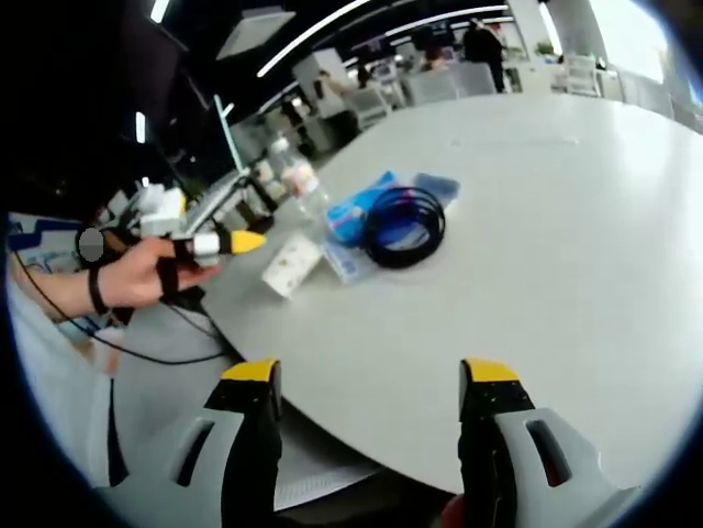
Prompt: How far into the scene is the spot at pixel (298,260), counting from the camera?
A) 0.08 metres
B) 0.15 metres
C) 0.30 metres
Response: C) 0.30 metres

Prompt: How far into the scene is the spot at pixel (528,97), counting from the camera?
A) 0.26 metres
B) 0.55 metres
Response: B) 0.55 metres

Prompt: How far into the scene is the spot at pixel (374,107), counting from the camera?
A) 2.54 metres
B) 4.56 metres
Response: A) 2.54 metres

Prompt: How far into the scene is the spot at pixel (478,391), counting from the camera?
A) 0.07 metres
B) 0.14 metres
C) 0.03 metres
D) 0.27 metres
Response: A) 0.07 metres

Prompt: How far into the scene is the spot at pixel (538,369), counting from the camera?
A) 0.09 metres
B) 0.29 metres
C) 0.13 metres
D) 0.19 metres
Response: C) 0.13 metres

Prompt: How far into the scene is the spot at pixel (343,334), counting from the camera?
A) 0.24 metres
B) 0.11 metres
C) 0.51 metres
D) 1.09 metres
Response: A) 0.24 metres

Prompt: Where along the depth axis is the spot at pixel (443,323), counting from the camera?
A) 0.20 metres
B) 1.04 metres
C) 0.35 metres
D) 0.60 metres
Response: A) 0.20 metres

